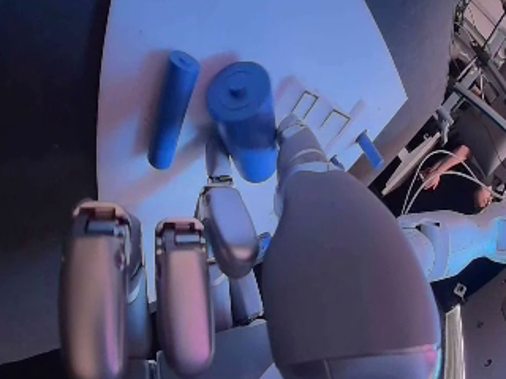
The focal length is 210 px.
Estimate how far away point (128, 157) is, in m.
0.11
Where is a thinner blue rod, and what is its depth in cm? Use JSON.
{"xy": [173, 106], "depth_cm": 8.6}
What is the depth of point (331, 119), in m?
0.17
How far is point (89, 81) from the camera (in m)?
0.07
